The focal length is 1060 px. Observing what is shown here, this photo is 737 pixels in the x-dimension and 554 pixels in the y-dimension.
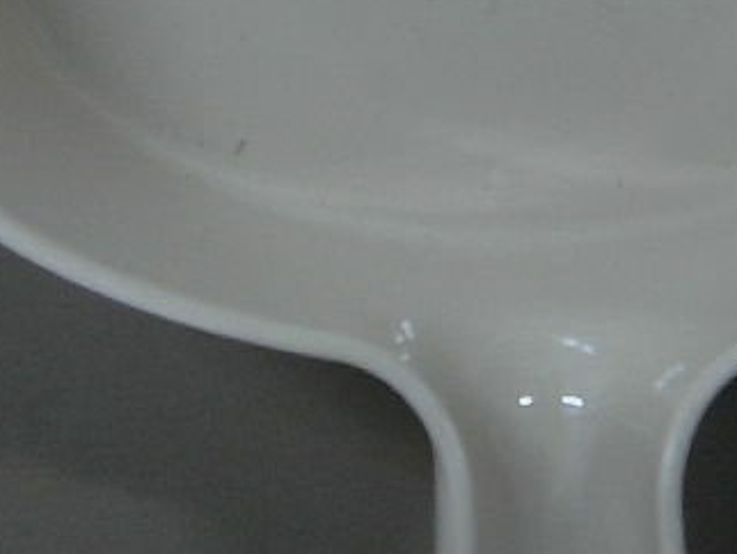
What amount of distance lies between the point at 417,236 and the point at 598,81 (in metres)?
0.043

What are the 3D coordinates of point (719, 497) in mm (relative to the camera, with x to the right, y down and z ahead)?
(65, 41, 196)

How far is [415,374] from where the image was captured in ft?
0.499

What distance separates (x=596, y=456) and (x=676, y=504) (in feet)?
0.041

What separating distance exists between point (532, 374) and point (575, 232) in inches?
1.32

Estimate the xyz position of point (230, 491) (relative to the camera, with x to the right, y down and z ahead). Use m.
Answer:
(-0.024, 0.037, 0.195)

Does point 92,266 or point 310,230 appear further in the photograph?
point 310,230

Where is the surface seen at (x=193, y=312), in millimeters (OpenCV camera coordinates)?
(-24, 5, 152)

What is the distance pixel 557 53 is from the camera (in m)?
0.183

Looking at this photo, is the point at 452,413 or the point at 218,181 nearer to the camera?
the point at 452,413

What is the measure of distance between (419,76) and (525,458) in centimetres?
7.1

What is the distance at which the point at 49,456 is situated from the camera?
194 millimetres

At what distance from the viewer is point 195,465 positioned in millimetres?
194

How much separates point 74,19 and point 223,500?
8.7cm

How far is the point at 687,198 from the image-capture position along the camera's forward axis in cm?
18.0

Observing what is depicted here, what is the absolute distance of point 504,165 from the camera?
18.4 centimetres

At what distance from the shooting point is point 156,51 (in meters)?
0.186

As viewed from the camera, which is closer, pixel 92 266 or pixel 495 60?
pixel 92 266

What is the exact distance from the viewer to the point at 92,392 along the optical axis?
19.3 centimetres

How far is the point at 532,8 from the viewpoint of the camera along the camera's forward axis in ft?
0.598
